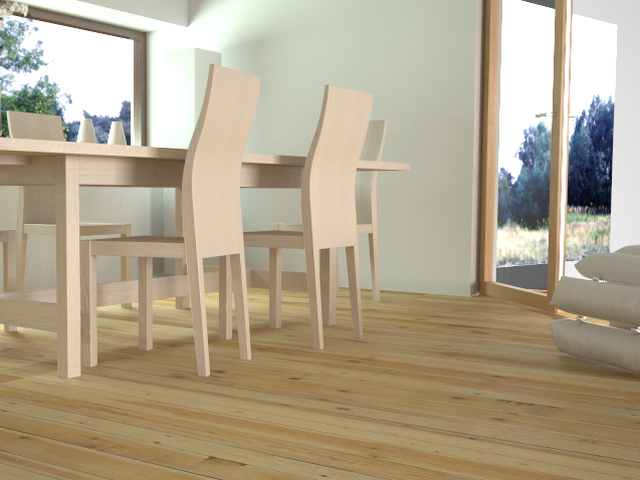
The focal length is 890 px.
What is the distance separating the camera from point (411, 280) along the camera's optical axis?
18.1 feet

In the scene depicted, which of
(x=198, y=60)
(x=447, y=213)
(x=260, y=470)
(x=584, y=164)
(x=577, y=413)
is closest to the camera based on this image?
(x=260, y=470)

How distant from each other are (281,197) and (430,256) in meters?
1.15

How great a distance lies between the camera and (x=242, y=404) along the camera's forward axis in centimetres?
254

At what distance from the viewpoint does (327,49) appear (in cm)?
577

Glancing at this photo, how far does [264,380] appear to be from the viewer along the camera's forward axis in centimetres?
287

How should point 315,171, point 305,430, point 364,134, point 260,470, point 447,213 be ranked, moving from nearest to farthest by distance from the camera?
point 260,470
point 305,430
point 315,171
point 364,134
point 447,213

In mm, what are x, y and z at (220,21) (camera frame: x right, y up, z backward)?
(-695, 1522, -6217)

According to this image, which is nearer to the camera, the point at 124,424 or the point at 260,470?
the point at 260,470

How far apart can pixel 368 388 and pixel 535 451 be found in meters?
0.75

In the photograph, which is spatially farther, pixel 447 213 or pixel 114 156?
pixel 447 213

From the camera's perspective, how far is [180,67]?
588 centimetres

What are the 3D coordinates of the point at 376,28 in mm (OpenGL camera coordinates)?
(348, 1313, -5575)

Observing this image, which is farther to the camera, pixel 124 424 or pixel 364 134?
pixel 364 134

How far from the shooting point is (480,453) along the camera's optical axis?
209 cm

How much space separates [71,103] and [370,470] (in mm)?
4692

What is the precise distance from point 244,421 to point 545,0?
10.3ft

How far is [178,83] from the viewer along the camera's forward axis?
590 cm

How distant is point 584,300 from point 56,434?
6.22 feet

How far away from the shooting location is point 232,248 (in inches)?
124

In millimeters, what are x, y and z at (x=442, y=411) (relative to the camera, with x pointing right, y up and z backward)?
(342, -479, -2492)

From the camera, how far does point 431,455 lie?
207 cm

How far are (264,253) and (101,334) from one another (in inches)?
96.1
